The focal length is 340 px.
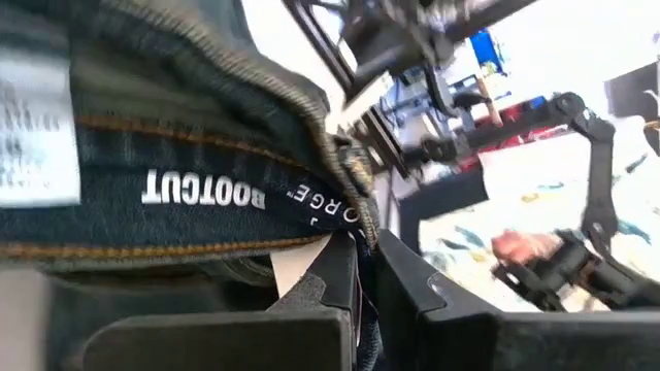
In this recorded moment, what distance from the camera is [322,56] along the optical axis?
2.442 ft

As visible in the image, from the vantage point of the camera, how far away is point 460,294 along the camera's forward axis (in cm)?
6.4

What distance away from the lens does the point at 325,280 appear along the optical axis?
70mm

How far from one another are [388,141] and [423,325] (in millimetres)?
903

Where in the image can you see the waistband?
[206,196]

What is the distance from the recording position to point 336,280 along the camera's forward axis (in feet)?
0.230

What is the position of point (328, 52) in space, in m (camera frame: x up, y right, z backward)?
(0.305, -0.010, -0.741)

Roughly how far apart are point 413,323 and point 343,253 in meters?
0.029

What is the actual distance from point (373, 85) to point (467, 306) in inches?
28.13

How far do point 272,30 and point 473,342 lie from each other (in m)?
0.662

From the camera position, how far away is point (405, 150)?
1.009m

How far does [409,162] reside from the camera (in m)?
1.020

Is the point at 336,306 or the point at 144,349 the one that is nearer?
the point at 144,349

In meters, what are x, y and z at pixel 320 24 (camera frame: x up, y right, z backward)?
(0.355, -0.027, -0.715)

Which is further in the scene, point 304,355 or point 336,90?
point 336,90

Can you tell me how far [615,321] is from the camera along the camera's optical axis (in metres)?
0.035

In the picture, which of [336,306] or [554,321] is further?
[336,306]

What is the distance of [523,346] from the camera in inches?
1.40
